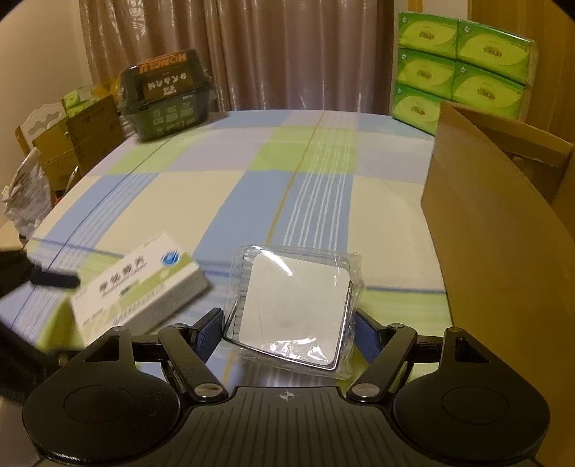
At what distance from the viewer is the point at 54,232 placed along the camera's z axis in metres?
0.302

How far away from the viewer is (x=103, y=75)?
3.888ft

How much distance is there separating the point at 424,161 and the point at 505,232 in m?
0.292

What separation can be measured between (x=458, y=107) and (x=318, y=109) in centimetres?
125.6

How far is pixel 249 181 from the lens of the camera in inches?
13.31

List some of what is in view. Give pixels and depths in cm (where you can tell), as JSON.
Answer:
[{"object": "medicine box", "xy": [139, 287], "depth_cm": 19.7}, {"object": "crumpled bag", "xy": [28, 201]}, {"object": "round table", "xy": [252, 172], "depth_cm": 35.3}, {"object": "cardboard box", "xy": [496, 233], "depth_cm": 12.4}]

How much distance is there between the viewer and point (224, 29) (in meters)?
0.973

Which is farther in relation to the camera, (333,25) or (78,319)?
(333,25)

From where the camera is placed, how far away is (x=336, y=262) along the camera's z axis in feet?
0.444

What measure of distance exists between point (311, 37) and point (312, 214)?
122.9 cm

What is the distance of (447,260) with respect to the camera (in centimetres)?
20.4

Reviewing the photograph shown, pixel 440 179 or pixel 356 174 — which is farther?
pixel 356 174

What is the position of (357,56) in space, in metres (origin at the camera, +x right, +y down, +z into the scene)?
(0.347, -0.928, 1.027)

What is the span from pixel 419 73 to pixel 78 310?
612mm

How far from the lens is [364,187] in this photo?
31.5 centimetres

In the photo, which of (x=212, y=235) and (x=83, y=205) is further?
(x=83, y=205)

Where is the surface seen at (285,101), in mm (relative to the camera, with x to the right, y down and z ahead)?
(0, -794, 1303)

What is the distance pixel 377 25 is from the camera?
0.884 meters
